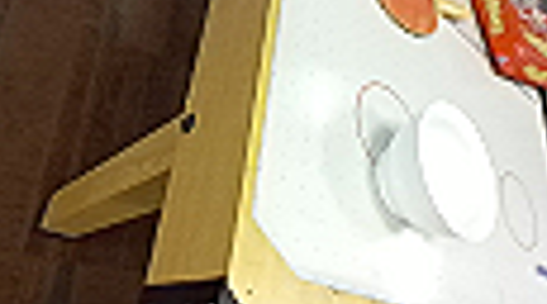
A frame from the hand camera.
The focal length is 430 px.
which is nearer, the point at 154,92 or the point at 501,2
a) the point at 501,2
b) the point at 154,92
a
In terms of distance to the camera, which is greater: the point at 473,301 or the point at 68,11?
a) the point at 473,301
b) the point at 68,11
b
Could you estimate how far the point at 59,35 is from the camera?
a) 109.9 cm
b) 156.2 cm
a
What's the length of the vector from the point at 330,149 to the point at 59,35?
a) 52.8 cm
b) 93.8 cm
b
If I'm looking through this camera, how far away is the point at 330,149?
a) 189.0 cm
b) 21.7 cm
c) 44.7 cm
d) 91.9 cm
c
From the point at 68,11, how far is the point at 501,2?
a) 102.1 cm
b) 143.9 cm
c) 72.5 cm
a
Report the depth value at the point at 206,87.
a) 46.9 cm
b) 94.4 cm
a
